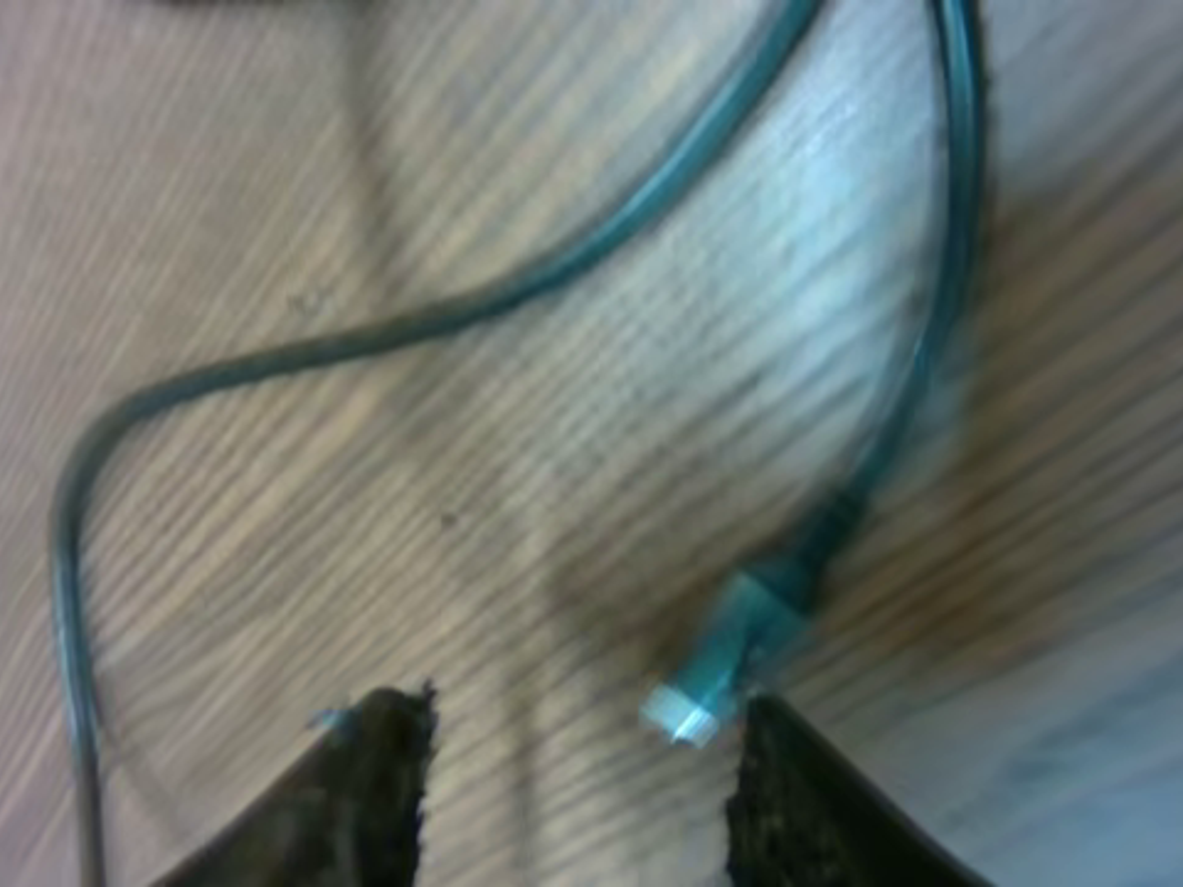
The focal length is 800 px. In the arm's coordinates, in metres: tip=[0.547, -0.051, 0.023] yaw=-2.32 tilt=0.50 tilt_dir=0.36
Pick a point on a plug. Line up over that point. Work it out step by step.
Plug: at (711, 678)
Going straight down, the gripper lands at: (668, 643)
Gap right in the image ≈ 0.007 m
Gap up in the image ≈ -0.003 m
Image right, in the arm's axes = (cos(yaw), sin(yaw)) = (cos(-2.32), sin(-2.32)) = (-0.681, -0.732)
Image up, in the arm's axes = (-sin(yaw), cos(yaw)) = (0.732, -0.681)
Move = gap right × image right + gap up × image up = 0.007 × (-0.681, -0.732) + (-0.003) × (0.732, -0.681) = (-0.007, -0.003) m
Goal = tip + move = (0.547, -0.051) + (-0.007, -0.003) = (0.540, -0.054) m
Length of the move = √((-0.007)² + (-0.003)²) = 0.008 m
Lined up before the move (within 0.02 m)? 0.008 < 0.02, so yes
